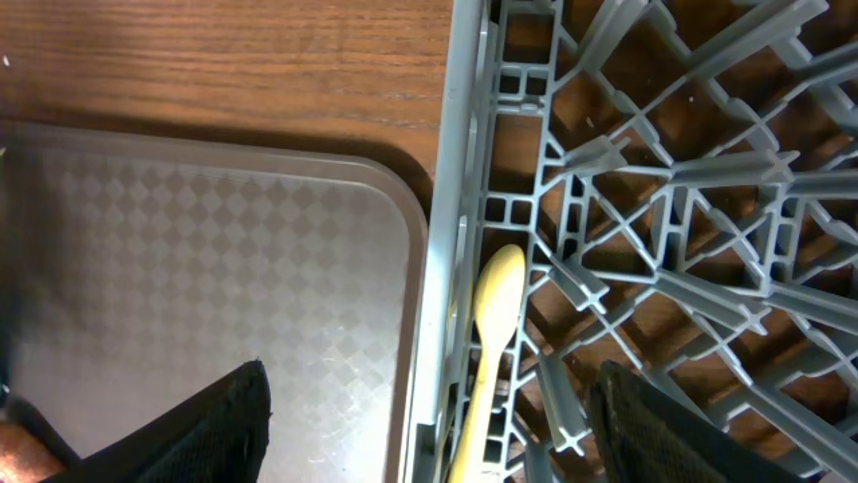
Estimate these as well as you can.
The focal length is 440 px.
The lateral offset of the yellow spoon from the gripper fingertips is 3.6cm to the right.
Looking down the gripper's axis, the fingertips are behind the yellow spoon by 11.4cm.
